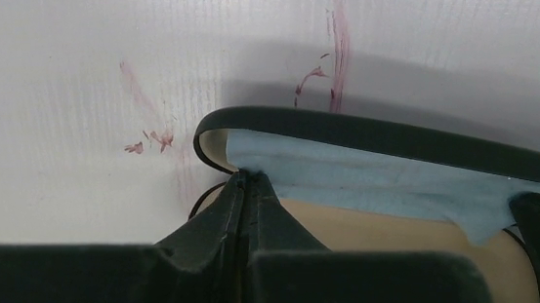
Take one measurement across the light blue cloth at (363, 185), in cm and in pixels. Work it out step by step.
Real size: about 11.7 cm
Edges: (228, 161), (510, 213)
Apparent size = sqrt((510 - 228)^2 + (213 - 161)^2) = 287 px
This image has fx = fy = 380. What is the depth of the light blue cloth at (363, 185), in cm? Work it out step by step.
Distance = focal length * real size / apparent size = 380 * 11.7 / 287 = 15.5 cm
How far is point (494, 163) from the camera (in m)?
0.122
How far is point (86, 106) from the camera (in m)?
0.176
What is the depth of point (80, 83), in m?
0.171
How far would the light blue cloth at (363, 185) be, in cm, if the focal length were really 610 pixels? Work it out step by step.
Distance = focal length * real size / apparent size = 610 * 11.7 / 287 = 24.9 cm
